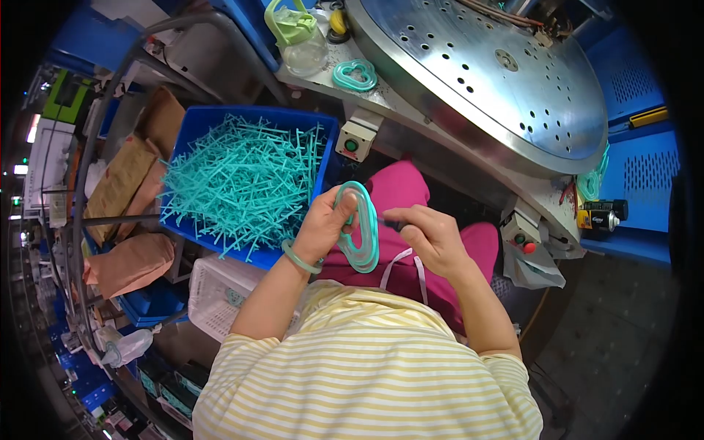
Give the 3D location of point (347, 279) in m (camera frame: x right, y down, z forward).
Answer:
(0.008, 0.098, 0.418)

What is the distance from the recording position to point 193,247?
5.210 ft

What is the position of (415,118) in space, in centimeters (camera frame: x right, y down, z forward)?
(17.8, -26.6, 48.3)

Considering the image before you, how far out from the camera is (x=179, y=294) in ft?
4.260

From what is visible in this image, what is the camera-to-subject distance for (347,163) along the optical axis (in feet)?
3.327

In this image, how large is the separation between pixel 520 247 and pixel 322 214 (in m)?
0.594

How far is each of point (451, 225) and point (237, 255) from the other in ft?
2.214

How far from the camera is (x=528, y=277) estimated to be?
679 mm

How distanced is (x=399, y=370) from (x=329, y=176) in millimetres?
823

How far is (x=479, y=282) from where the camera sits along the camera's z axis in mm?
274

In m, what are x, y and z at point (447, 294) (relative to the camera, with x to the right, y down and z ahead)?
(0.219, 0.140, 0.421)

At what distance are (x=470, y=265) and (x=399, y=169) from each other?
331mm

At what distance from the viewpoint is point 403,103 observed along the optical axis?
0.482 metres

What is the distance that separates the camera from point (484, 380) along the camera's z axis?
173 millimetres

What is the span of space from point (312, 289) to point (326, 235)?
0.173m

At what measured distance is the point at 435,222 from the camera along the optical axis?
0.277m

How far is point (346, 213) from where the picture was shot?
299 millimetres

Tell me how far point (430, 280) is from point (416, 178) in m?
0.258
